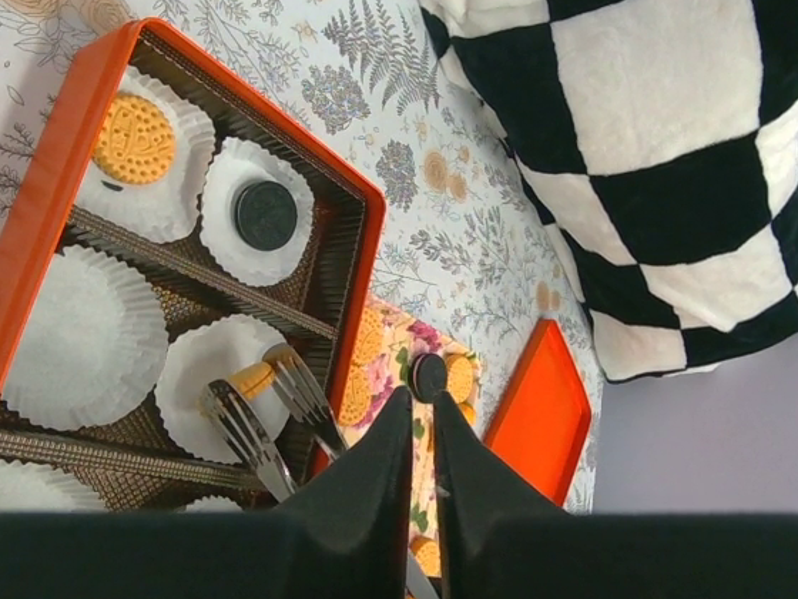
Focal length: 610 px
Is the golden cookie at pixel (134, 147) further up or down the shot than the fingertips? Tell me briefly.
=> In the shot, the golden cookie at pixel (134, 147) appears further up.
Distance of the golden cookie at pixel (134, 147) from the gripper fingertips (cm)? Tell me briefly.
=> The gap is 27 cm.
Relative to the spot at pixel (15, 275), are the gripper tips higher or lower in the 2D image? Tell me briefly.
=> The gripper tips are lower in the 2D image.
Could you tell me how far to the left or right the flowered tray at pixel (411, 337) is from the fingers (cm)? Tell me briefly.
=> It comes to 2 cm left.
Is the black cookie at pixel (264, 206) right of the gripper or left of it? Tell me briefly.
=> It's left for the black cookie at pixel (264, 206).
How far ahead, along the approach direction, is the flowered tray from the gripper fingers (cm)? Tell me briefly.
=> 26 cm along the approach axis.
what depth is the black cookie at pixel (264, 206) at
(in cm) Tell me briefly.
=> That's 41 cm.
